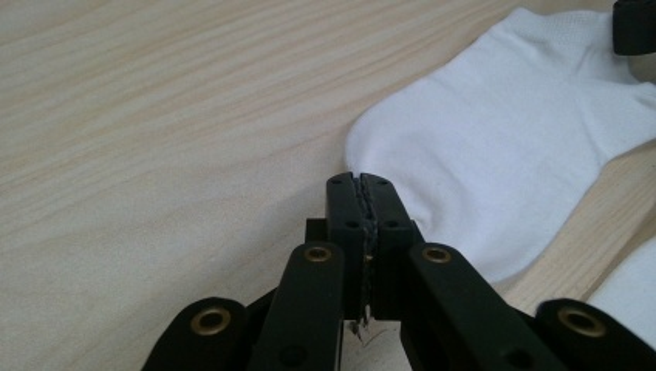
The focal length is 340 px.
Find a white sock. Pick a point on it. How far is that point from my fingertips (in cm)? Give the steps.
Where the fingertips would meet: at (356, 207), depth: about 11.4 cm
White sock: at (492, 139), depth: about 13.9 cm
Forward = object depth - fingertip depth = 13.9 - 11.4 = 2.5 cm
Right of the fingertips: about 5.9 cm
Down from the fingertips: about -2.7 cm
Total distance = sqrt(forward^2 + right^2 + down^2) = sqrt(2.5^2 + 5.9^2 + (-2.7)^2) = 7.0 cm
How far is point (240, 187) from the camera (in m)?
0.120
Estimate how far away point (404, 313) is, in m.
0.076
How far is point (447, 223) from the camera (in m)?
0.111
